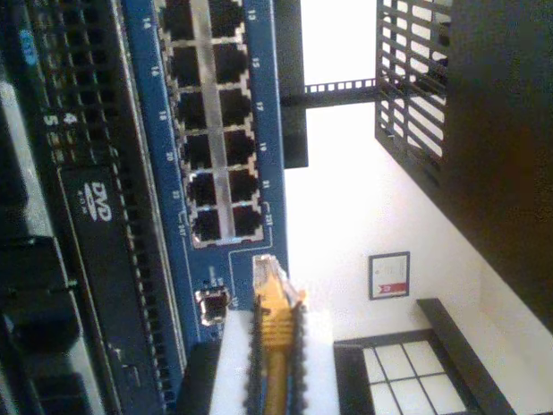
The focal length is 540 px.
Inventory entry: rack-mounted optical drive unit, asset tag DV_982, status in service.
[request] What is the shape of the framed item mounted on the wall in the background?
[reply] Rectangular.
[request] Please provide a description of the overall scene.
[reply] The photo shows rack-mounted equipment turned on its side, including a blue panel with rows of network ports and a black unit bearing a DVD logo. A yellow-orange cable with a clear plastic connector is positioned in front of the panel. Behind the equipment are a white wall with a framed item and a dark, slatted structure.
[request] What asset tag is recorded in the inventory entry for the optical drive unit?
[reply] The recorded asset tag is DV_982.
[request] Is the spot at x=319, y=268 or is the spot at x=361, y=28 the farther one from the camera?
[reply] The spot at x=319, y=268.
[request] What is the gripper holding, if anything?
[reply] A yellow-orange network cable.
